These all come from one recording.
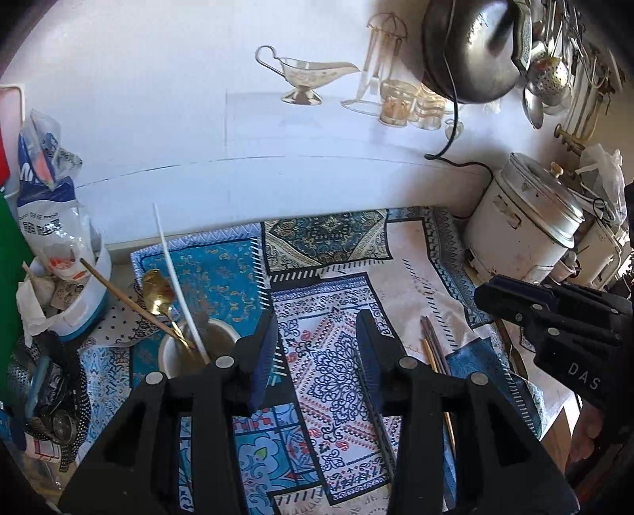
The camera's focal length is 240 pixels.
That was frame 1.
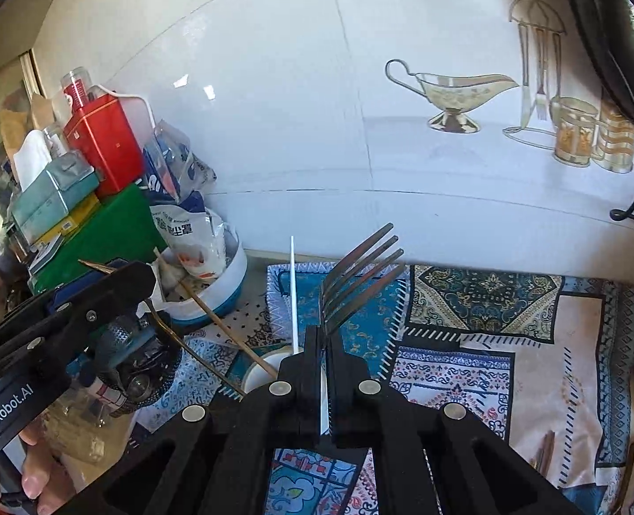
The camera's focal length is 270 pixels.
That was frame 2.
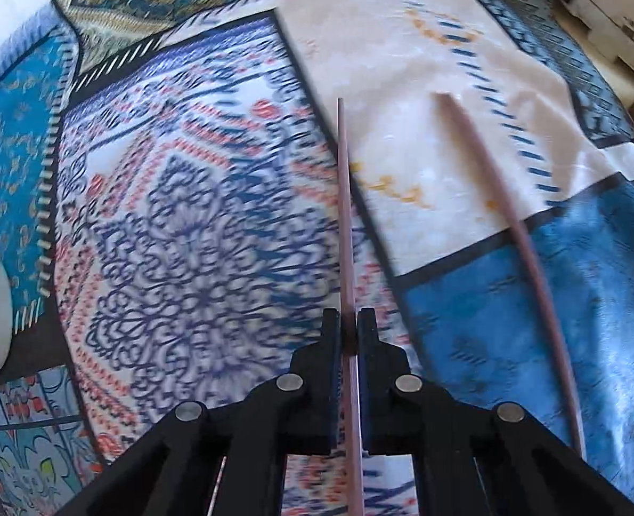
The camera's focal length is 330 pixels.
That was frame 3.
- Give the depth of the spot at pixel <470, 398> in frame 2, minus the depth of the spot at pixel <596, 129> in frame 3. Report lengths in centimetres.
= 12.3
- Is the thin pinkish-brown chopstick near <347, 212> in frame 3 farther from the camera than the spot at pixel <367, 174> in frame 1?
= no
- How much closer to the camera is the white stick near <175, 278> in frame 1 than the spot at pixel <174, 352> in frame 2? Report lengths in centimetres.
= 15.5
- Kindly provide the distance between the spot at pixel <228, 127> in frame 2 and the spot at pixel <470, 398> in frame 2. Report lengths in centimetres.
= 47.8
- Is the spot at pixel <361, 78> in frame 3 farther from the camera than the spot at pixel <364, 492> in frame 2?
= no
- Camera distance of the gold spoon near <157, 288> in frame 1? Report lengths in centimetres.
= 18.5
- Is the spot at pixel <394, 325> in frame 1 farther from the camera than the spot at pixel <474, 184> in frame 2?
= yes
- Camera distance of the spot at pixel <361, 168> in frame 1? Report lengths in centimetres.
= 37.8
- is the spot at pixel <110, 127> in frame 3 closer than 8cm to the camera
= no
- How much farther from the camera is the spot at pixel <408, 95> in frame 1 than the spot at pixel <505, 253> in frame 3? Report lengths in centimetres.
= 15.7
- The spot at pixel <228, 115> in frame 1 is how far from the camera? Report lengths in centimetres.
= 25.7
